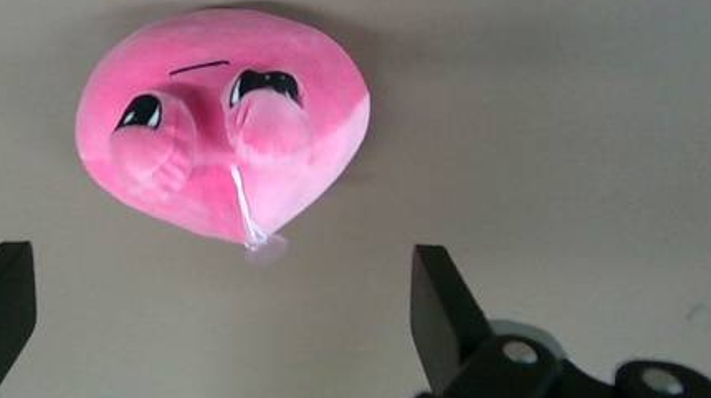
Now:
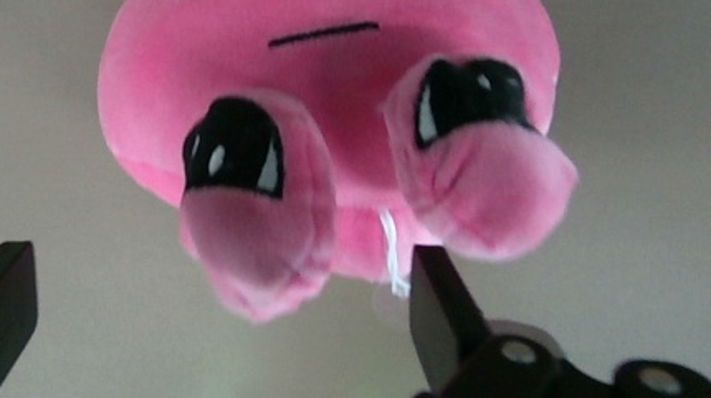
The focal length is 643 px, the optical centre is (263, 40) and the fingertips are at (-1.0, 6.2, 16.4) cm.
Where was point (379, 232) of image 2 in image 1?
[232, 183]
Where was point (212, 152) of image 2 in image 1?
[127, 116]
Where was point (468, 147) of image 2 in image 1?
[248, 101]
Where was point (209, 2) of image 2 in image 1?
[139, 55]
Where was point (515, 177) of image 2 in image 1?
[269, 114]
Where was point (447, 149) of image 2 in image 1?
[240, 104]
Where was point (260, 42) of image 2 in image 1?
[165, 72]
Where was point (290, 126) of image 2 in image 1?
[168, 102]
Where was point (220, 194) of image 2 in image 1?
[127, 129]
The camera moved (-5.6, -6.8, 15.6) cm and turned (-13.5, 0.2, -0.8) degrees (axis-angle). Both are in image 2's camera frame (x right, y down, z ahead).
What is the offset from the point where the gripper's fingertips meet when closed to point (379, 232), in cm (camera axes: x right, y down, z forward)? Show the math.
In image 1: (232, 183)
Lens distortion: small
Corrected for the turn = (232, 183) rotated by (13.5, -0.2, 0.8) degrees = (230, 29)
Shift in y = 29 - 232 = -203 px
Pixels from centre = 29 - 40 = -11 px
Depth = (focal length × move down - pixels from centre × move ahead) / shift = (643 × (-6.8) - (-11) × 15.6) / (-203) = (-4372.4 - (-171.6)) / (-203) = -4200.8 / (-203) = 20.7 cm
Right of the camera = (x - centre x) × depth / focal length = (379 - 263) × 20.7 / 643 = 3.7 cm
Down from the camera = (y - centre y) × depth / focal length = (232 - 40) × 20.7 / 643 = 6.2 cm
From the fingertips = (right, down, depth) - fingertips = (3.7, 6.2, 20.7) - (-1.0, 6.2, 16.4) = (4.7, 0.0, 4.3) cm
Between the fingers? no
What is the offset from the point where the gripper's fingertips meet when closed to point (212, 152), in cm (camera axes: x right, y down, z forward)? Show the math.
In image 1: (127, 116)
Lens distortion: small
Corrected for the turn = (127, 116) rotated by (13.5, -0.2, 0.8) degrees = (125, -38)
Shift in y = -38 - 152 = -190 px
Pixels from centre = -38 - 40 = -78 px
Depth = (focal length × move down - pixels from centre × move ahead) / shift = (643 × (-6.8) - (-78) × 15.6) / (-190) = (-4372.4 - (-1216.8)) / (-190) = -3155.6 / (-190) = 16.6 cm
Right of the camera = (x - centre x) × depth / focal length = (212 - 263) × 16.6 / 643 = -1.3 cm
Down from the camera = (y - centre y) × depth / focal length = (152 - 40) × 16.6 / 643 = 2.9 cm
From the fingertips = (right, down, depth) - fingertips = (-1.3, 2.9, 16.6) - (-1.0, 6.2, 16.4) = (-0.3, -3.3, 0.2) cm
Between the fingers? no
